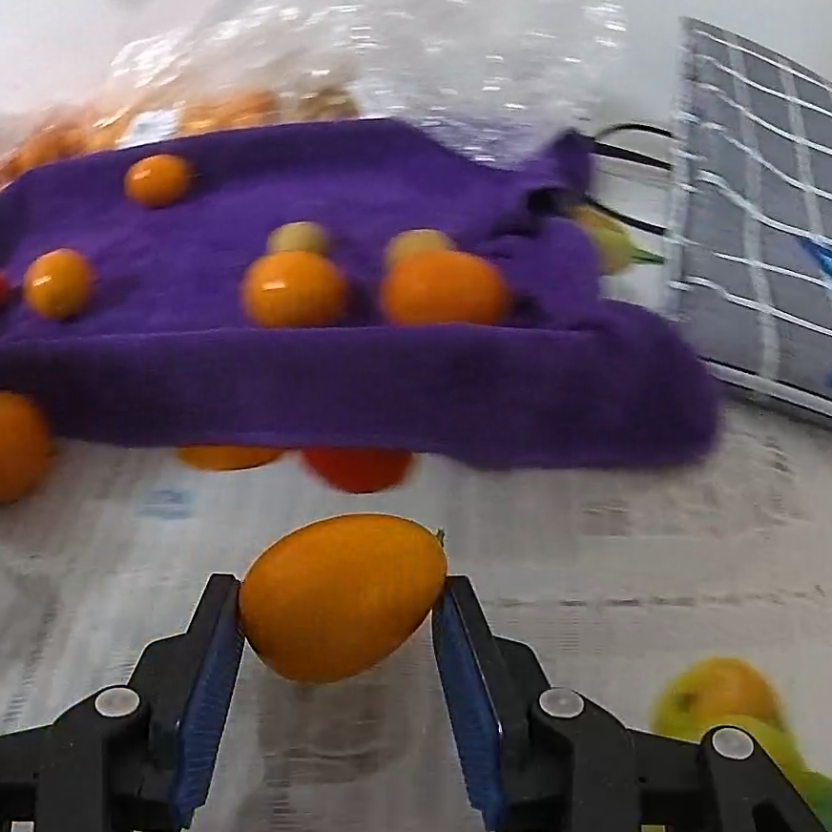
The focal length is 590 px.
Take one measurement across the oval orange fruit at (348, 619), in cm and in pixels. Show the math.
True size ≈ 3.1 cm
Endpoints: (330, 517), (358, 676)
Size in pixels = √((358 - 330)² + (676 - 517)²) = 161 px
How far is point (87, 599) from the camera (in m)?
0.154
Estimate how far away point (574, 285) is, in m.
0.176
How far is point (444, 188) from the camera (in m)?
0.284
